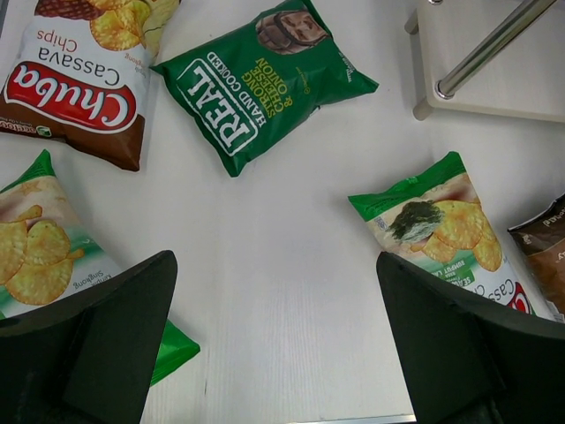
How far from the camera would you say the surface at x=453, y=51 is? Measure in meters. 0.492 m.
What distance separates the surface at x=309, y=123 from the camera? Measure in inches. 19.5 in.
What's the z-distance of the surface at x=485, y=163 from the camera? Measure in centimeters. 53.6 cm.
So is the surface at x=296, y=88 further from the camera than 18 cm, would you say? Yes.
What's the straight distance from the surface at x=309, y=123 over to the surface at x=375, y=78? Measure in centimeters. 14.0 cm.
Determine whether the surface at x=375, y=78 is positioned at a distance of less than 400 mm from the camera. No.
